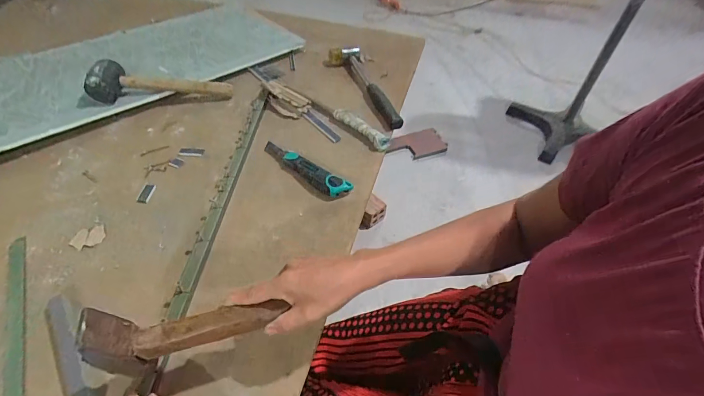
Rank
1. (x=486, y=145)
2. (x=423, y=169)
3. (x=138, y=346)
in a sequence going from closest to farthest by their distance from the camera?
(x=138, y=346), (x=423, y=169), (x=486, y=145)

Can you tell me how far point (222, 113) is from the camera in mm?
722

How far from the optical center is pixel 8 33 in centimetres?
109.3

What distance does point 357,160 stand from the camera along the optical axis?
0.66 metres

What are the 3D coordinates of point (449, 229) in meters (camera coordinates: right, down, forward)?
(0.112, 0.036, 0.406)

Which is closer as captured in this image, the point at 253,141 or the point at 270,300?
the point at 270,300

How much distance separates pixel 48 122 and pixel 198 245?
17.57 inches

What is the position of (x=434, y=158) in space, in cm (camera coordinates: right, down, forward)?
(35.5, -17.1, 152.4)

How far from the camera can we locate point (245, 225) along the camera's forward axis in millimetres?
552

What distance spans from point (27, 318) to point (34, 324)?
0.02 meters

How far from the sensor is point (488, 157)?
1.56 meters

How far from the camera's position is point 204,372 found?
0.41 meters

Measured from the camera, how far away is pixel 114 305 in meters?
0.46

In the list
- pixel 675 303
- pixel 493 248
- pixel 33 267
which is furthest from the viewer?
pixel 33 267

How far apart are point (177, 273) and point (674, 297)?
51.7 centimetres

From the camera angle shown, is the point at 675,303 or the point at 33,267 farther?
the point at 33,267

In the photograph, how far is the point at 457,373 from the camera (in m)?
0.35

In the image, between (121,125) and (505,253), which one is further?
(121,125)

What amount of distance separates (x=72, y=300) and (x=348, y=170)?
0.44 m

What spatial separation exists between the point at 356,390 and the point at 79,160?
0.62 meters

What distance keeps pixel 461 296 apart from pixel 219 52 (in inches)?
31.07

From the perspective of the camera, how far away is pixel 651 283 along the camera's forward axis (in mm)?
185

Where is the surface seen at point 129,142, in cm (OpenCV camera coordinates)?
(-42.3, -10.5, 67.1)
